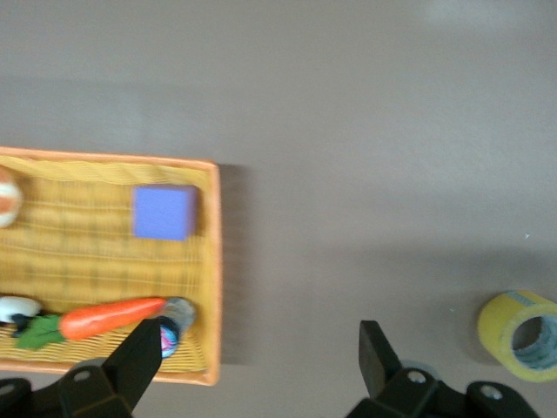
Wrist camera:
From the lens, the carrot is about 44.9 centimeters away.
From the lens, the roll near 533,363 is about 45.9 centimeters away.
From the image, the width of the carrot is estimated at 3.4 centimeters.
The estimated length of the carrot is 14.2 centimeters.
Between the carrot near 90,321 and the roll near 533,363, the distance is 60.5 centimeters.
